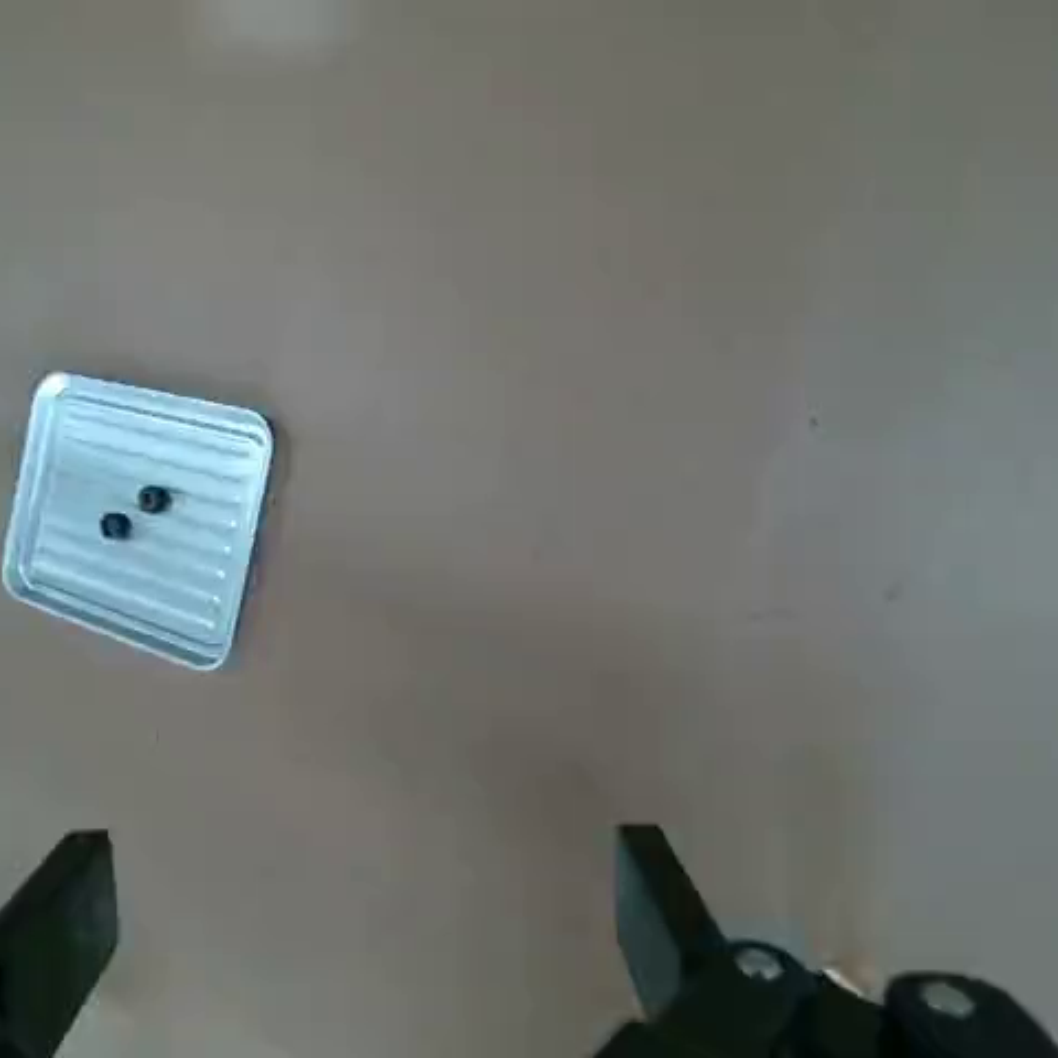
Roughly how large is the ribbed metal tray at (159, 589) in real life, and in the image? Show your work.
True span ≈ 19.7 cm
Edges: (109, 633), (160, 394)
Span in pixels = √((160 − 109)² + (633 − 394)²) = 244 px
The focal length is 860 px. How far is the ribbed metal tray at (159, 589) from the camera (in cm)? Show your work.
Distance = focal length × true span ÷ span in pixels = 860 × 19.7 ÷ 244 = 69.4 cm
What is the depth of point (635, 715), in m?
0.509
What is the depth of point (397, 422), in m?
0.588
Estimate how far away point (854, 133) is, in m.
0.468
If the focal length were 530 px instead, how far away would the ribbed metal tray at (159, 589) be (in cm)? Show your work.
Distance = focal length × true span ÷ span in pixels = 530 × 19.7 ÷ 244 = 42.8 cm
